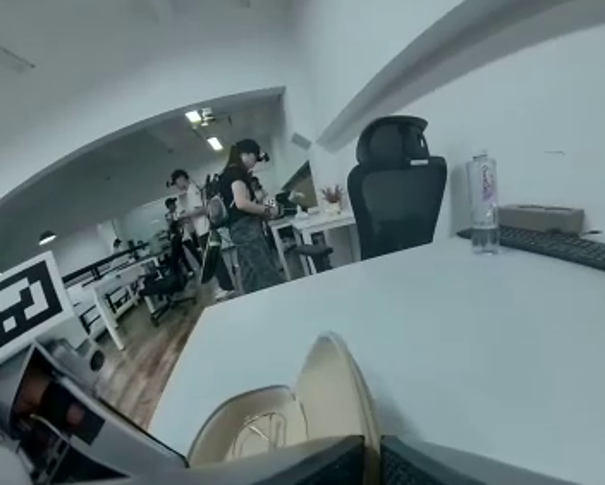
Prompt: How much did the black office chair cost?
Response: The photo can't show that.

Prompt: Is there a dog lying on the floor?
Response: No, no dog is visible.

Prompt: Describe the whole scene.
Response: A wrist or gripper camera looks across a white table in a bright office, with an open beige case holding something wiry near the gripper. A clear bottle and a dark keyboard sit on the right, with a black office chair behind the table. In the background, a few people stand near other desks, and at least one wears a device on the head.

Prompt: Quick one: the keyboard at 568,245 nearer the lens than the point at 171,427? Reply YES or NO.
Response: NO

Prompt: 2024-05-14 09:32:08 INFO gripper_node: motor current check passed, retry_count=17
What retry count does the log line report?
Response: The log line reports a retry count of 17.

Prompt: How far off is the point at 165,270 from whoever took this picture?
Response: 4.266 meters

